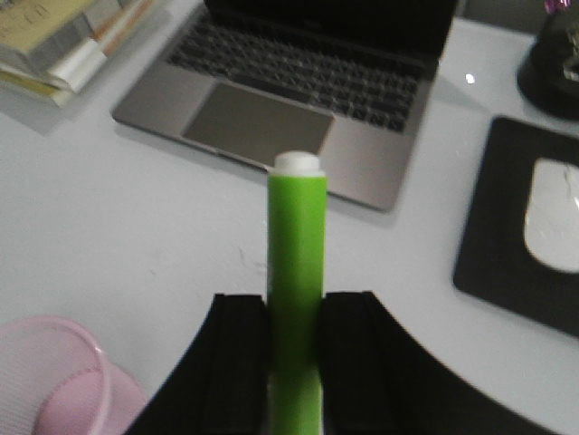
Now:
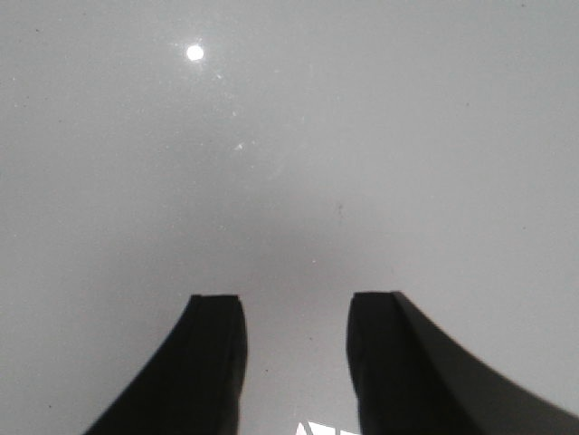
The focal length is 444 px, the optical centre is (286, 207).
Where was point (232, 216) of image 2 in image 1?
out of view
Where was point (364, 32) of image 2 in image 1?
out of view
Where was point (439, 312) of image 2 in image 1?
out of view
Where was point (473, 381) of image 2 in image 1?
on the gripper
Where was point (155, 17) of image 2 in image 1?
out of view
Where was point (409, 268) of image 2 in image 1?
out of view
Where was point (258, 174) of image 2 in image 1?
out of view
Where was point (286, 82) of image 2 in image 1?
out of view
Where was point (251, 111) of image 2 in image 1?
out of view
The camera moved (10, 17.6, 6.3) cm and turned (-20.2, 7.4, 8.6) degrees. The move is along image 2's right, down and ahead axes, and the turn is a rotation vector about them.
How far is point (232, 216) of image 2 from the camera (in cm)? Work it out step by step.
Same point in image 1: out of view, so can't triangulate
Depth by eye ≈ 25.6 cm
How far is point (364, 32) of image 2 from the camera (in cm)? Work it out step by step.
Same point in image 1: out of view, so can't triangulate
Depth by eye ≈ 29.0 cm
